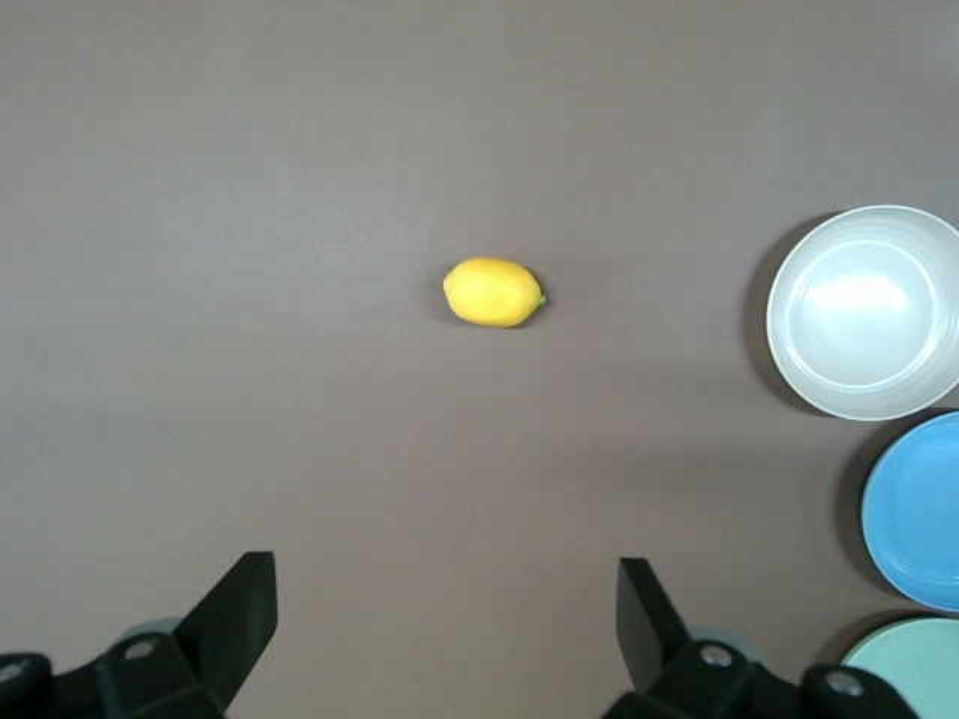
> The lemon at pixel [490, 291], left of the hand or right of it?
right
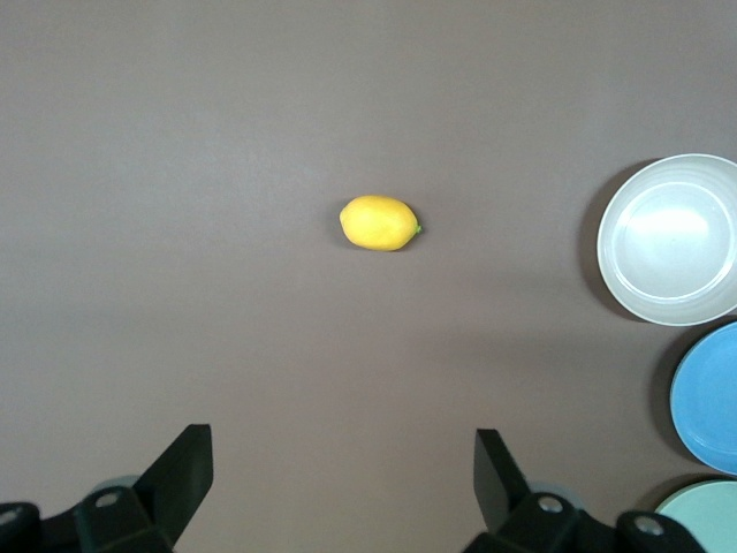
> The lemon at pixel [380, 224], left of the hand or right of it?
right
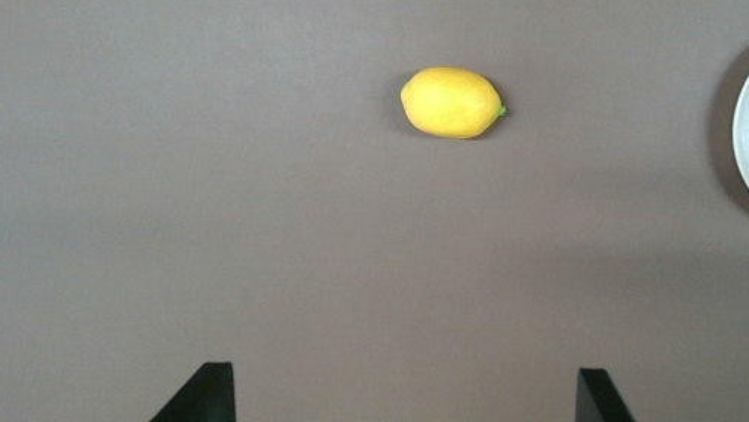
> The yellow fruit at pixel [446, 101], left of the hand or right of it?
right
